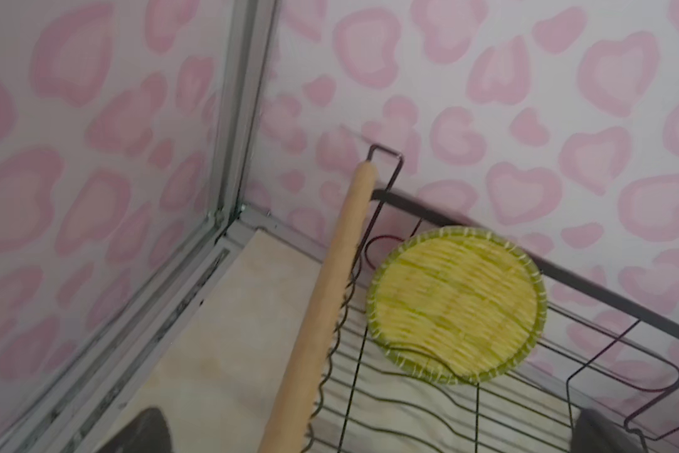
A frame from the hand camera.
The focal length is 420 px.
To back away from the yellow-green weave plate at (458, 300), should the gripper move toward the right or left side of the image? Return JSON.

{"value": "left"}

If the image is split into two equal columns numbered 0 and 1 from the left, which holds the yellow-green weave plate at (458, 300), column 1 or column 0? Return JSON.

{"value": "column 1"}

